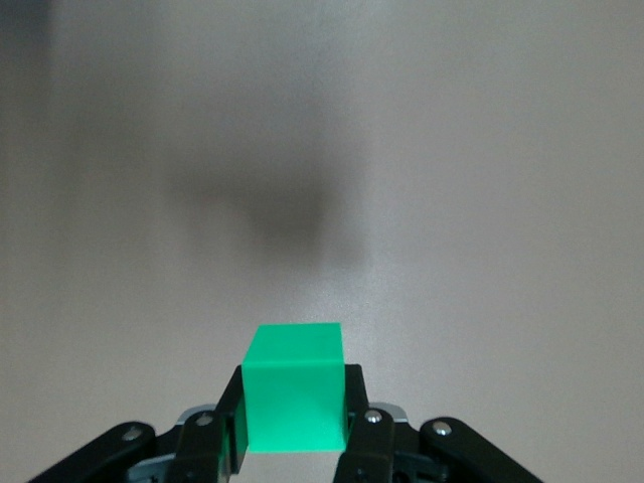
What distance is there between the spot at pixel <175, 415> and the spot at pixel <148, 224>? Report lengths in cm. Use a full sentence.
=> Measured point to point, the spot at pixel <175, 415> and the spot at pixel <148, 224> are 14.3 cm apart.
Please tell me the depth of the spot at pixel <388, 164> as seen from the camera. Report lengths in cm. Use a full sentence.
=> The z-distance from the camera to the spot at pixel <388, 164> is 29.0 cm.
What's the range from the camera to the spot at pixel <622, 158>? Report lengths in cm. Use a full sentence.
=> The distance between the lens and the spot at pixel <622, 158> is 29.7 cm.
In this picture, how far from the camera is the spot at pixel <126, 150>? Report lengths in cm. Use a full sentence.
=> In this image, the depth of the spot at pixel <126, 150> is roughly 28.3 cm.
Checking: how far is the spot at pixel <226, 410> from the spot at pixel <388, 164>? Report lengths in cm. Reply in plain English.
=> Straight-line distance, the spot at pixel <226, 410> to the spot at pixel <388, 164>: 21.5 cm.
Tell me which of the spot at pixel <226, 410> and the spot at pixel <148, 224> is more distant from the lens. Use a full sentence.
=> When the spot at pixel <226, 410> and the spot at pixel <148, 224> are compared by camera distance, the farther is the spot at pixel <148, 224>.
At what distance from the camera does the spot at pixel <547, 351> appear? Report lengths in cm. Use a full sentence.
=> Seen from the camera, the spot at pixel <547, 351> lies at a depth of 29.8 cm.
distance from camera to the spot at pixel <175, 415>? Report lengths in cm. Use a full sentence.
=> The depth at the spot at pixel <175, 415> is 28.9 cm.
